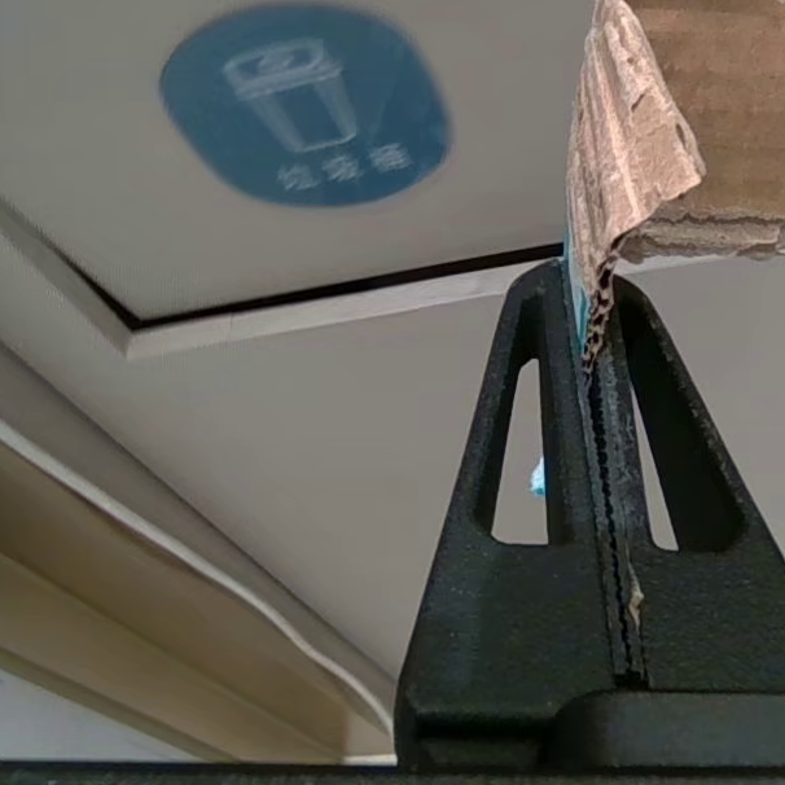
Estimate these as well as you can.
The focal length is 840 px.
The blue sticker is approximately 98 millimeters in width.
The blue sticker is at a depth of 300 millimeters.
